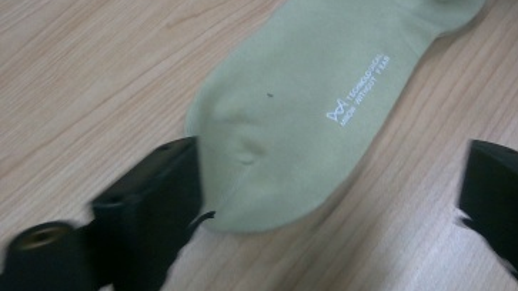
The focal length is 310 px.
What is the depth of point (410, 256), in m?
0.134
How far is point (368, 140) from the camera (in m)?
0.149
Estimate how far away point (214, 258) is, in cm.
13.2
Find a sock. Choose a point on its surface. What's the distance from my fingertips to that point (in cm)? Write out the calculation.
Where the fingertips would meet: pixel (329, 164), depth ≈ 11.4 cm
Sock: pixel (294, 100), depth ≈ 15.2 cm
Ahead = object depth - fingertip depth = 15.2 - 11.4 = 3.8 cm
Right of the fingertips ≈ -1.4 cm
Down from the fingertips ≈ -2.9 cm
Distance = √(ahead² + right² + down²) = √(3.8² + (-1.4)² + (-2.9)²) = 5.0 cm
